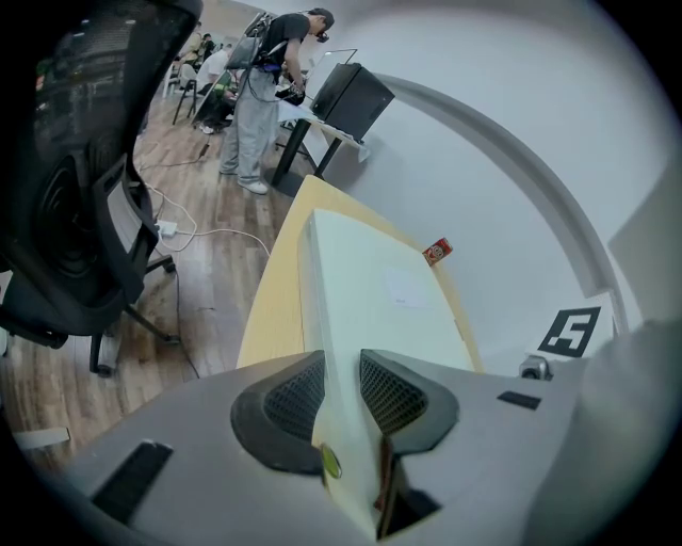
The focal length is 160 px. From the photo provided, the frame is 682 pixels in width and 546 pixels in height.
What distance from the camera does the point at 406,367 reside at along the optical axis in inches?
3.05

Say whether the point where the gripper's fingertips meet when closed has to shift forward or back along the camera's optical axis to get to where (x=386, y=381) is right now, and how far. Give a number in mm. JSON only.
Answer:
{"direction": "back", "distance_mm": 29}

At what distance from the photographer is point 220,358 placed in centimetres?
60.2

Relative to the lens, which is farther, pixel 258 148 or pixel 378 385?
pixel 258 148

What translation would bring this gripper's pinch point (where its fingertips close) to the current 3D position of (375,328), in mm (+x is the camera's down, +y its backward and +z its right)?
(-3, -25, 21)

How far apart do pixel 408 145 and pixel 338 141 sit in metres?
0.661

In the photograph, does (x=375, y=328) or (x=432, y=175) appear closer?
(x=375, y=328)

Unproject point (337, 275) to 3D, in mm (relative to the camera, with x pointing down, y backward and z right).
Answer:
(4, -142, -5)

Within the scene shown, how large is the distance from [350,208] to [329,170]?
1897 millimetres

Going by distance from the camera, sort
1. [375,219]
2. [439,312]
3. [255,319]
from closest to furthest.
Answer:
[255,319] → [439,312] → [375,219]

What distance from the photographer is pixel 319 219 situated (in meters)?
0.169

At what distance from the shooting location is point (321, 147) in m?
2.050

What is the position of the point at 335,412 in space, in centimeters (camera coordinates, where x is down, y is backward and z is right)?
(10.5, -9.7, -0.5)

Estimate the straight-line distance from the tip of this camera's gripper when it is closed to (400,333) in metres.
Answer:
0.060

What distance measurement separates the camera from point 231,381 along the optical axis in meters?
0.058

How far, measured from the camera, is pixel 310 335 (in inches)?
5.41

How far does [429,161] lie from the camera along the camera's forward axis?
982mm

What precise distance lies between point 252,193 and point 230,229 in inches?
19.10

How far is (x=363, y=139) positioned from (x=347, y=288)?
193.8 cm

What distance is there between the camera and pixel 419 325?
160 mm

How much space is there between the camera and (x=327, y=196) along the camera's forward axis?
1.126 ft

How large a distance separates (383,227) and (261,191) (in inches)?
52.43

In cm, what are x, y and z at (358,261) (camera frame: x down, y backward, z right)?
(-1.0, -16.1, 1.6)

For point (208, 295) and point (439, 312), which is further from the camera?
point (208, 295)

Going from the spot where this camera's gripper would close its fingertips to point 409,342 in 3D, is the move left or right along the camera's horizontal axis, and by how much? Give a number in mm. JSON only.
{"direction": "right", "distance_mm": 58}

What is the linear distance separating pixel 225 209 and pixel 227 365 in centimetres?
104.3

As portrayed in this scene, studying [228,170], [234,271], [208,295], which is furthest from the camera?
[228,170]
